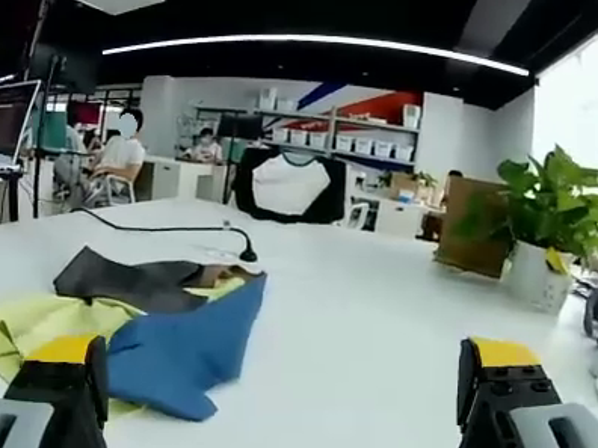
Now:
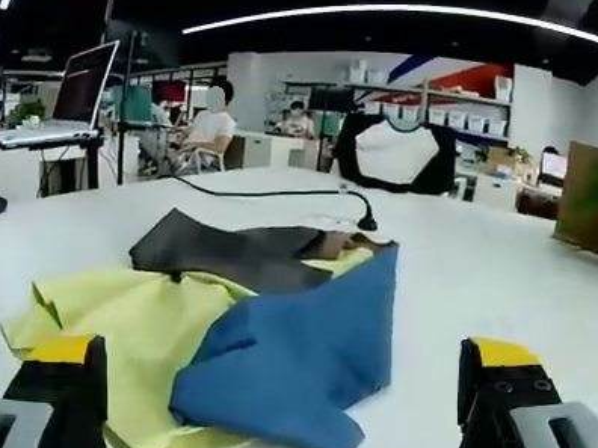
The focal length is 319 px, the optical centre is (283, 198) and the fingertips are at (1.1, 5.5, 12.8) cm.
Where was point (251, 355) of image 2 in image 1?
[138, 353]
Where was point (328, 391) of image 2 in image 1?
[193, 379]
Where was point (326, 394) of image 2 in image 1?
[191, 381]
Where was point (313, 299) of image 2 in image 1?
[190, 318]
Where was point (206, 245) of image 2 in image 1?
[110, 277]
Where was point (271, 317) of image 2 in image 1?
[153, 329]
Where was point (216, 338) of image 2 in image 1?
[116, 343]
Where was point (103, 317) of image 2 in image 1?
[41, 331]
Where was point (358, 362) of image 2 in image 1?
[217, 361]
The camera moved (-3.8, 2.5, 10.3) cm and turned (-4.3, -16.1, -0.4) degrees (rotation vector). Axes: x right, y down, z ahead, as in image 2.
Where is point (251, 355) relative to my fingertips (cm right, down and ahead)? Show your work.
In image 1: (138, 353)
Lens distortion: too large to triangulate
Depth by eye: about 16.8 cm
Right of the camera: about -1.9 cm
Down from the camera: about 9.1 cm
Offset = (right, down, depth) - fingertips = (-1.9, 9.1, 16.8) - (1.1, 5.5, 12.8) = (-3.0, 3.6, 4.0) cm
Is that point where the fingertips would close? no
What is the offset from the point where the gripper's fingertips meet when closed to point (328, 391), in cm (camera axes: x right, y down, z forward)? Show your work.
In image 1: (193, 379)
Lens distortion: too large to triangulate
Depth by eye: about 17.2 cm
Right of the camera: about 2.8 cm
Down from the camera: about 12.1 cm
Offset = (right, down, depth) - fingertips = (2.8, 12.1, 17.2) - (1.1, 5.5, 12.8) = (1.7, 6.6, 4.4) cm
Is that point where the fingertips would close? no
